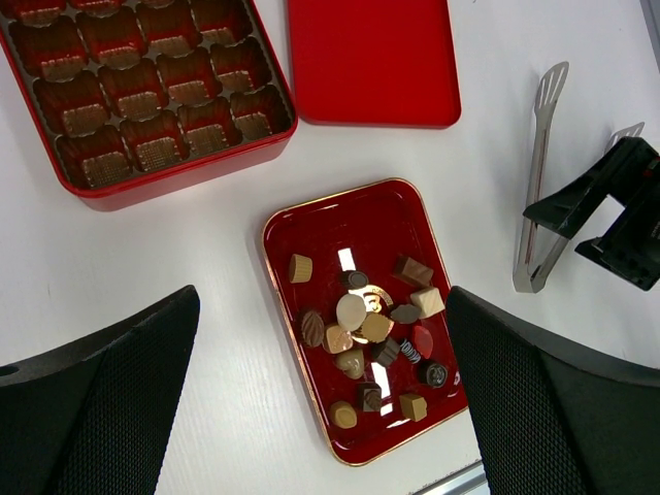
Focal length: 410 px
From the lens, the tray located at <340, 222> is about thirty-nine centimetres away.
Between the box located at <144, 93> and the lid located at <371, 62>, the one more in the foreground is the box.
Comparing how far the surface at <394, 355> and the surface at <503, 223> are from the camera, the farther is the surface at <503, 223>.
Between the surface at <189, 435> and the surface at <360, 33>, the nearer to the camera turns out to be the surface at <189, 435>.
